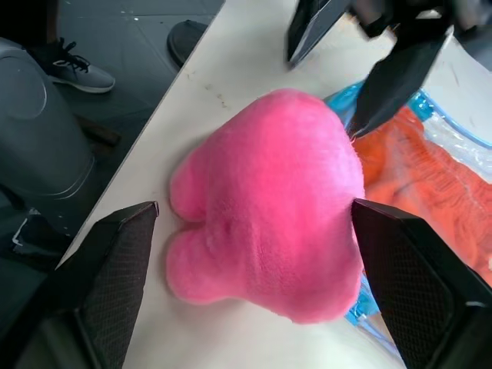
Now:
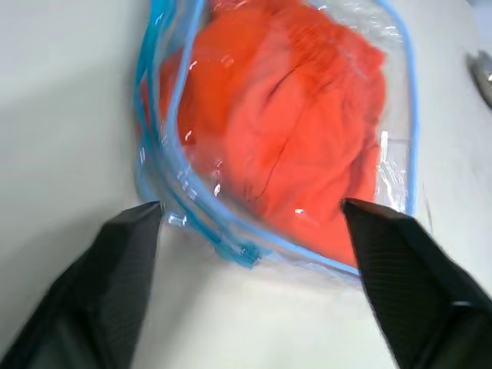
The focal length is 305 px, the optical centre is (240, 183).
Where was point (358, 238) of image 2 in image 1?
on the gripper
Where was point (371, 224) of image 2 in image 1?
on the gripper
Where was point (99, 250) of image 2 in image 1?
on the gripper
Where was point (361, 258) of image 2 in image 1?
on the gripper
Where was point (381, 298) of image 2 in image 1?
on the gripper
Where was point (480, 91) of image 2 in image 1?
out of view
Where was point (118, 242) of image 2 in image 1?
on the gripper
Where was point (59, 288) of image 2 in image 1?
on the gripper
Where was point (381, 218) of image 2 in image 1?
on the gripper
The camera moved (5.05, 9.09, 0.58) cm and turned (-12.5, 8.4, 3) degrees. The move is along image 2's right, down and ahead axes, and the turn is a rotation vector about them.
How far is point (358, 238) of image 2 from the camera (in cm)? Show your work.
Match in image 1: it moves with the camera, so can't triangulate
Depth by eye ≈ 9.1 cm
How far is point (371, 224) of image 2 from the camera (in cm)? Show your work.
Match in image 1: it moves with the camera, so can't triangulate
Depth by eye ≈ 8.3 cm
